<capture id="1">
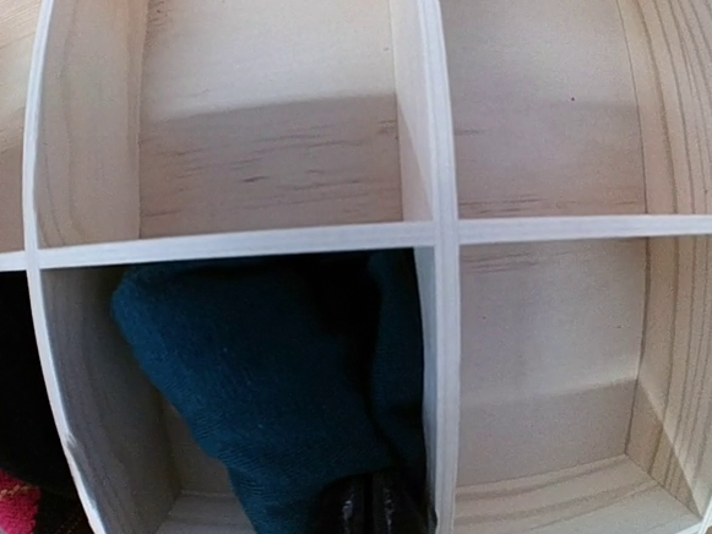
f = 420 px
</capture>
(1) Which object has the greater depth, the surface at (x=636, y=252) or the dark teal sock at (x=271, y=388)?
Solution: surface at (x=636, y=252)
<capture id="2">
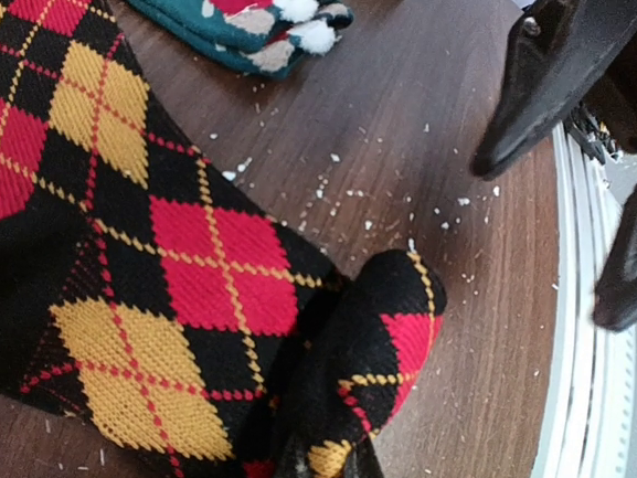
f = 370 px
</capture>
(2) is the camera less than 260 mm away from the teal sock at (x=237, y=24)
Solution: yes
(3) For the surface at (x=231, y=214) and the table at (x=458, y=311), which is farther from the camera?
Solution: table at (x=458, y=311)
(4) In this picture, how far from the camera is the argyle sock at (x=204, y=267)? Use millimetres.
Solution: 93
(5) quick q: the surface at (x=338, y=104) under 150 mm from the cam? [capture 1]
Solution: yes
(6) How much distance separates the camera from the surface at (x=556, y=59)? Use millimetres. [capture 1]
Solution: 108
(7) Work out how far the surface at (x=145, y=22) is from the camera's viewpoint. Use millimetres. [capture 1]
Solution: 106
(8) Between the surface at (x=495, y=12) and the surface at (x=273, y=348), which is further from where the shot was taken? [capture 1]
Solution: surface at (x=495, y=12)
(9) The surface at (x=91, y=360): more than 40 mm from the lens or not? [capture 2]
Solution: yes
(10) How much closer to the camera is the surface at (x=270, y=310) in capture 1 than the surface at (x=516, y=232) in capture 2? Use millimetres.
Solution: 95
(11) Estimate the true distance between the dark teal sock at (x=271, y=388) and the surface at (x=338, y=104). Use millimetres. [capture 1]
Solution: 77
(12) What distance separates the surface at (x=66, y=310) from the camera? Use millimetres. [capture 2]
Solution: 73
